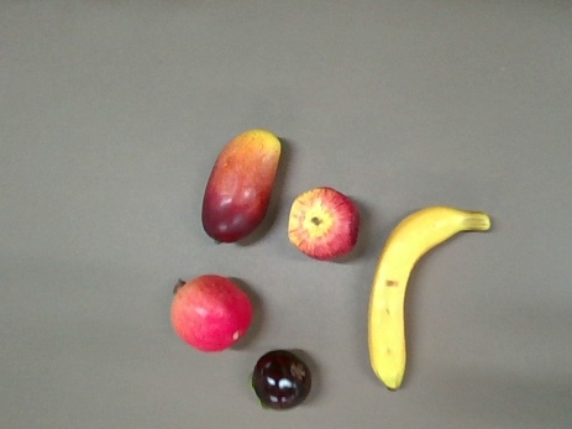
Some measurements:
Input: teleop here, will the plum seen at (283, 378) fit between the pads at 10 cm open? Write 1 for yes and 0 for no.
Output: 1
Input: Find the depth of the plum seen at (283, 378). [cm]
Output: That's 47 cm.
